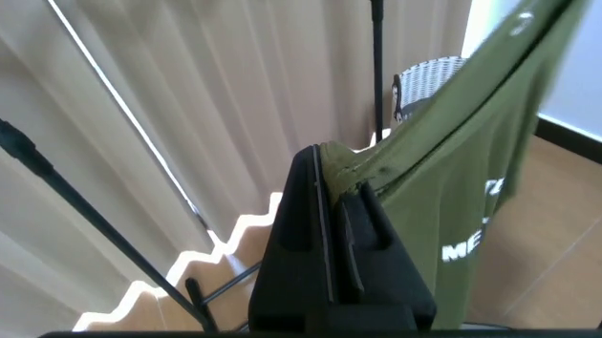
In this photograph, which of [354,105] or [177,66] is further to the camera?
[354,105]

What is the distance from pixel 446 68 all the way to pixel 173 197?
99.2 centimetres

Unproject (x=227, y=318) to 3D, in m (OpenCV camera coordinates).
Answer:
(-0.242, 0.490, 1.020)

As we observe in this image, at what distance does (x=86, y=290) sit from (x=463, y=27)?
5.677ft

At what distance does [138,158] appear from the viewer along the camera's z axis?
2.758ft

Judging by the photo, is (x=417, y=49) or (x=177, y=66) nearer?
(x=177, y=66)

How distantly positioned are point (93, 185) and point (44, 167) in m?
0.376

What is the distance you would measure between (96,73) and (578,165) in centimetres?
160.3

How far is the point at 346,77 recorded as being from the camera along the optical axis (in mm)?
1078

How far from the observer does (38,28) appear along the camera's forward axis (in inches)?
23.18

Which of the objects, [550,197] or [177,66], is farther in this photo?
[550,197]

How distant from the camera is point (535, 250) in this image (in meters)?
1.009

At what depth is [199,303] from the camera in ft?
3.436

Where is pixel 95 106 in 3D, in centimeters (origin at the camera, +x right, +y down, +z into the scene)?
(-47.7, -14.5, 71.5)

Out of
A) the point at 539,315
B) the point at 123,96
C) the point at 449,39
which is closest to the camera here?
the point at 123,96

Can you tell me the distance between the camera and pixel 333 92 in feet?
3.545

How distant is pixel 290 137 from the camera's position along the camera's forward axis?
109.7 cm

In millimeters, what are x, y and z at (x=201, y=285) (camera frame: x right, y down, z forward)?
(-360, 416, 1116)

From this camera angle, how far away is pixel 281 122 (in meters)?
1.031

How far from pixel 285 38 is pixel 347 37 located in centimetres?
21.4

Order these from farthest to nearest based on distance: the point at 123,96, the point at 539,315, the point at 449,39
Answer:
the point at 449,39 → the point at 539,315 → the point at 123,96

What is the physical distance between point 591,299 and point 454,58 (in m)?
0.823

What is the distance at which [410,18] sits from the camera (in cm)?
111.8
